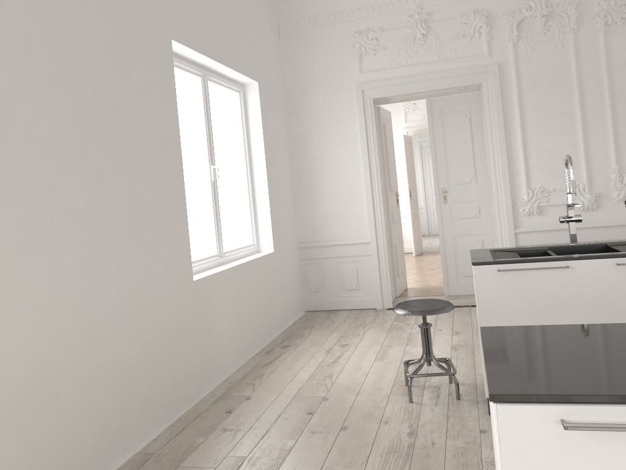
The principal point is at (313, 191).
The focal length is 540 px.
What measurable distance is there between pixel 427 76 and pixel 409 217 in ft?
16.5

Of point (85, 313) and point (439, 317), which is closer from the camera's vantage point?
point (85, 313)

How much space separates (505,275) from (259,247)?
10.0ft

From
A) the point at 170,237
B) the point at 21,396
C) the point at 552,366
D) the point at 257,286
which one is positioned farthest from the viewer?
the point at 257,286

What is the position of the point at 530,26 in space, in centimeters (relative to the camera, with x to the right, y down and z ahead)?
(232, -176, 575)

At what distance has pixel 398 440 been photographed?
115 inches

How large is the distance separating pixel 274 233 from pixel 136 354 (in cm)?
262

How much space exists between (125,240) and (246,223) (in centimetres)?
243

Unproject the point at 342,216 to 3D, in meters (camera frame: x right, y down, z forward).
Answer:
(0.35, 0.29, 6.33)

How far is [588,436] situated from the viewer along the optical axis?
3.66ft

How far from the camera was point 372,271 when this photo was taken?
6.23 meters

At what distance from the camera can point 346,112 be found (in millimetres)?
6300

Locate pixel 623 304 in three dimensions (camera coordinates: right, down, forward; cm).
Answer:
(168, 61, 293)

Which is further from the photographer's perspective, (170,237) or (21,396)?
(170,237)

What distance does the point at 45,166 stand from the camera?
2631 millimetres

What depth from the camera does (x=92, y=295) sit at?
2866 millimetres

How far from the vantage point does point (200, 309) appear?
13.1 ft

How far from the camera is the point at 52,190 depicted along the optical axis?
2.66 m

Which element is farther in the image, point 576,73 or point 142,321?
point 576,73

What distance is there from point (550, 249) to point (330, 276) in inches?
127

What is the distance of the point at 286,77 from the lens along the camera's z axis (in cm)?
649

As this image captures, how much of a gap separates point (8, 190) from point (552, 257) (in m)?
2.79

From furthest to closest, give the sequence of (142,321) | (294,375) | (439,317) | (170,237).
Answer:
(439,317)
(294,375)
(170,237)
(142,321)
